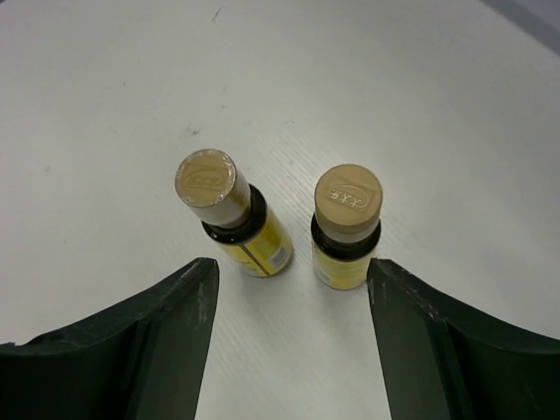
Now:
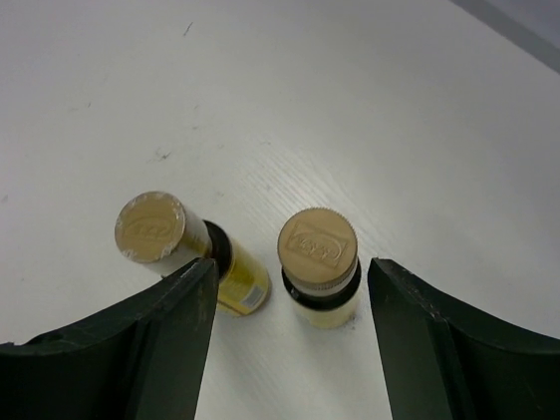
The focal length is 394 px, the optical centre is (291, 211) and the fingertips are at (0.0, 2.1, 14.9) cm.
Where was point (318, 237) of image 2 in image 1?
[349, 188]
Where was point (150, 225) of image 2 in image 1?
[205, 177]
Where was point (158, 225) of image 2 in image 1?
[212, 177]
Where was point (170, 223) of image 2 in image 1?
[223, 175]
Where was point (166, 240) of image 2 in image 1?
[220, 189]
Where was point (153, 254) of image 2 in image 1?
[209, 201]
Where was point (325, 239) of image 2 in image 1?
[355, 190]
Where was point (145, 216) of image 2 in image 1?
[201, 169]
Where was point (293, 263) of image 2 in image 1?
[327, 209]
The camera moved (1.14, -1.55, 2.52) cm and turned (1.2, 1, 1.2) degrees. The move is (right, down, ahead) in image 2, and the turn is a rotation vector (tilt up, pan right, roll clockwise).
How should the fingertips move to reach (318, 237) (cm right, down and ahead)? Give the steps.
In image 1: (349, 188)
Lens distortion: small
Without the rotation = (349, 188) rotated by (-1.2, -1, -1.2) degrees = (342, 195)
Disparity in y = 195 - 237 = -42 px
Pixels from centre = 195 - 211 = -16 px
Depth = (focal length * move down - pixels from centre * move ahead) / disparity = (394 * (-1.55) - (-16) * 2.52) / (-42) = (-610.7 - (-40.32)) / (-42) = -570.38 / (-42) = 13.6 cm
Right of the camera = (x - centre x) * depth / focal length = (318 - 291) * 13.6 / 394 = 0.9 cm
Down from the camera = (y - centre y) * depth / focal length = (237 - 211) * 13.6 / 394 = 0.9 cm
Offset = (right, down, depth) - fingertips = (0.9, 0.9, 13.6) - (0.0, 2.1, 14.9) = (0.9, -1.2, -1.3) cm
Between the fingers? maybe
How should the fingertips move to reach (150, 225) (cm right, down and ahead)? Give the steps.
In image 1: (205, 177)
Lens distortion: small
Without the rotation = (205, 177) rotated by (-1.2, -1, -1.2) degrees = (197, 187)
Disparity in x = 197 - 150 = 47 px
Pixels from centre = 197 - 291 = -94 px
Depth = (focal length * move right - pixels from centre * move ahead) / disparity = (394 * 1.14 - (-94) * 2.52) / 47 = (449.16 - (-236.88)) / 47 = 686.04 / 47 = 14.6 cm
Right of the camera = (x - centre x) * depth / focal length = (150 - 291) * 14.6 / 394 = -5.2 cm
Down from the camera = (y - centre y) * depth / focal length = (225 - 211) * 14.6 / 394 = 0.5 cm
Offset = (right, down, depth) - fingertips = (-5.2, 0.5, 14.6) - (0.0, 2.1, 14.9) = (-5.2, -1.6, -0.3) cm
Between the fingers? no
